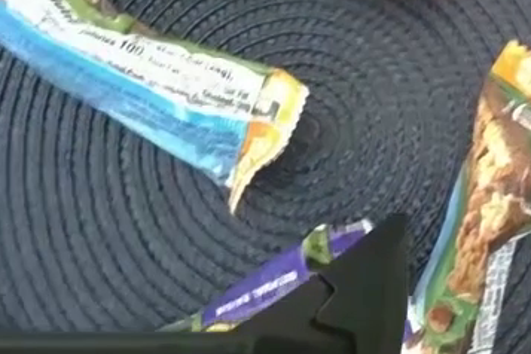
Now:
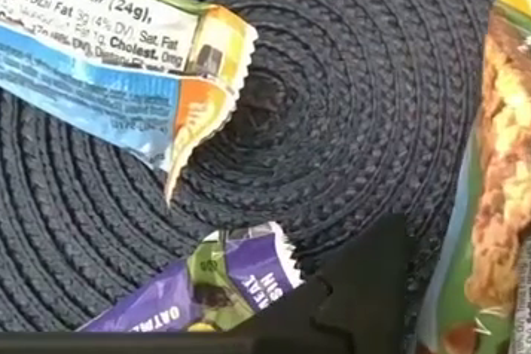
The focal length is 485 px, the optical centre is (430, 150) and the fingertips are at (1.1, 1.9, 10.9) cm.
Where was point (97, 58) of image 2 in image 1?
[193, 104]
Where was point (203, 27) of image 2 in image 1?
[267, 84]
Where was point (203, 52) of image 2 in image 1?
[265, 102]
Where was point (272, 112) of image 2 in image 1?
[310, 145]
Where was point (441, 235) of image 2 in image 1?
[434, 242]
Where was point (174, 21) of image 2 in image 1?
[248, 79]
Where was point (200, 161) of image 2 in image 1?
[254, 181]
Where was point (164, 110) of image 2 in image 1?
[234, 143]
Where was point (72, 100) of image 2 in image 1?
[170, 132]
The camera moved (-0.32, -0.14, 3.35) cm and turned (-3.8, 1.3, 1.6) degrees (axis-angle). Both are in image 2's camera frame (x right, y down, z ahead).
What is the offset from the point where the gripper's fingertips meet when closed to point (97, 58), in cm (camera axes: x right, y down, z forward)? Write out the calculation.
In image 1: (193, 104)
Lens distortion: small
Without the rotation = (193, 104) rotated by (3.8, -1.3, -1.6) degrees = (176, 78)
Shift in x = 176 - 97 = 79 px
Pixels from centre = 176 - 430 = -254 px
Depth = (focal length * move right - pixels from centre * move ahead) / shift = (485 * (-0.32) - (-254) * 3.35) / 79 = (-155.2 - (-850.9)) / 79 = 695.7 / 79 = 8.8 cm
Right of the camera = (x - centre x) * depth / focal length = (97 - 430) * 8.8 / 485 = -6.0 cm
Down from the camera = (y - centre y) * depth / focal length = (58 - 150) * 8.8 / 485 = -1.7 cm
Offset = (right, down, depth) - fingertips = (-6.0, -1.7, 8.8) - (1.1, 1.9, 10.9) = (-7.1, -3.6, -2.1) cm
Would closing now pinch that exact spot? no
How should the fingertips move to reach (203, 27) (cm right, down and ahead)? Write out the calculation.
In image 1: (267, 84)
Lens distortion: small
Without the rotation = (267, 84) rotated by (3.8, -1.3, -1.6) degrees = (250, 55)
Shift in x = 250 - 203 = 47 px
Pixels from centre = 250 - 430 = -180 px
Depth = (focal length * move right - pixels from centre * move ahead) / shift = (485 * (-0.32) - (-180) * 3.35) / 47 = (-155.2 - (-603)) / 47 = 447.8 / 47 = 9.5 cm
Right of the camera = (x - centre x) * depth / focal length = (203 - 430) * 9.5 / 485 = -4.4 cm
Down from the camera = (y - centre y) * depth / focal length = (27 - 150) * 9.5 / 485 = -2.4 cm
Offset = (right, down, depth) - fingertips = (-4.4, -2.4, 9.5) - (1.1, 1.9, 10.9) = (-5.5, -4.3, -1.4) cm
Would closing now pinch that exact spot? no
